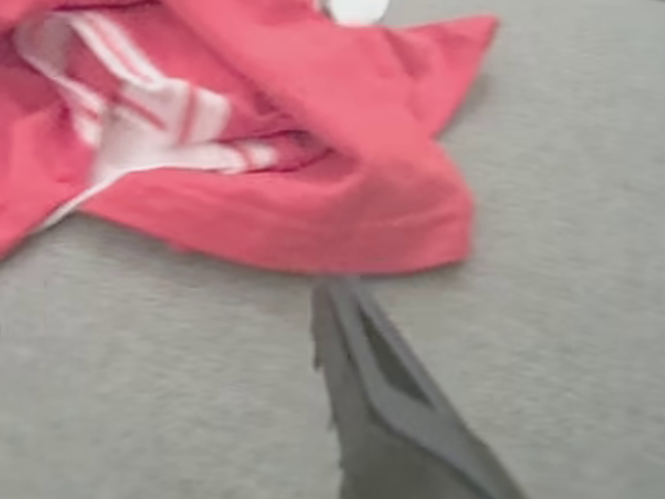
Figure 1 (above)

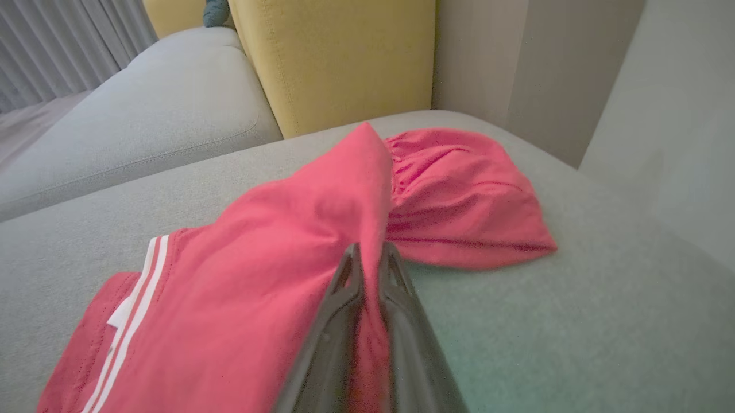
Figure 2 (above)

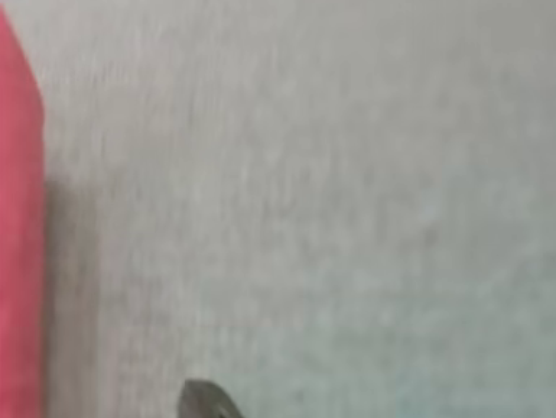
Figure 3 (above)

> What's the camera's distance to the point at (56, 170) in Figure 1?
~24.6 centimetres
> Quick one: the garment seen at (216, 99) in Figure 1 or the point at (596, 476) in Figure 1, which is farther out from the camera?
the garment seen at (216, 99) in Figure 1
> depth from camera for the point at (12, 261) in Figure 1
~22.9 centimetres
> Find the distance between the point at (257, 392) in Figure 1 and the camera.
~21.0 centimetres
